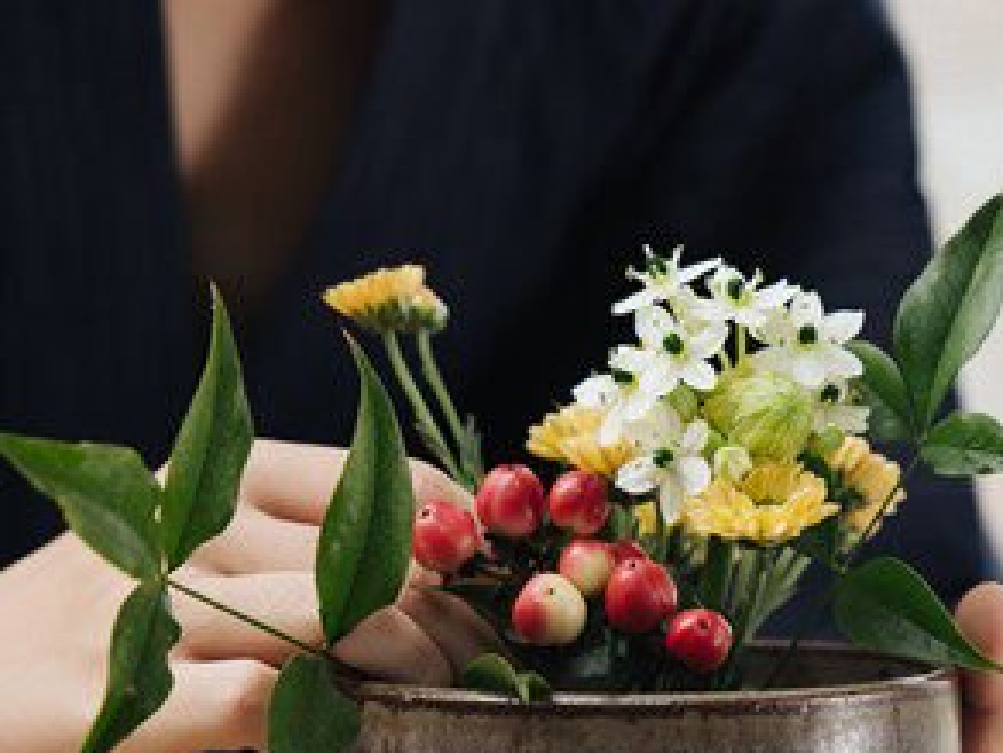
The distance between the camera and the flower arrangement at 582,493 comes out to 92.1 centimetres.
